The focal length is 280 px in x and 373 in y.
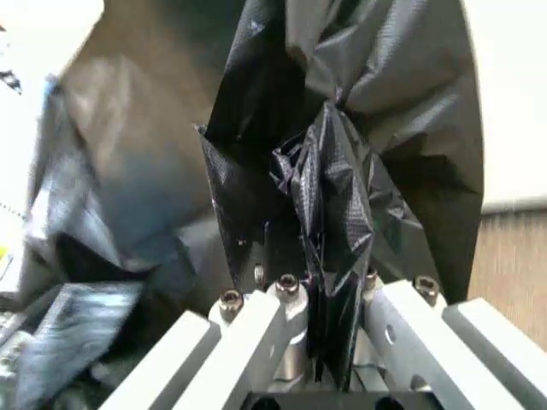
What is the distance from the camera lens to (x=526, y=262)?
1.760 ft

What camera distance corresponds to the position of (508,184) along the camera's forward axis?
0.53 m

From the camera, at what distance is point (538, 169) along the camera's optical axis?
48.8cm

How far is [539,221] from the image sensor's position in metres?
0.55

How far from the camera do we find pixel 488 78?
40.0cm

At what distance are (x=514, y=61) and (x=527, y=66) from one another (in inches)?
0.68

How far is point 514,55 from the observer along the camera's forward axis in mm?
371

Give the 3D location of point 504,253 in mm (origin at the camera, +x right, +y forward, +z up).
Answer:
(481, 562, -71)

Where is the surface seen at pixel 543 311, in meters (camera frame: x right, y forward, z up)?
(0.495, 0.498, -0.142)

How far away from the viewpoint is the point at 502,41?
362mm

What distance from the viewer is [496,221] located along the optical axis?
0.59m

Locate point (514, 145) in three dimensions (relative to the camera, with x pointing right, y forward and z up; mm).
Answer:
(417, 467, 79)

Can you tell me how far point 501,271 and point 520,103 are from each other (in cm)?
27.2

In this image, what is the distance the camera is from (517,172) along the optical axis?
503 millimetres
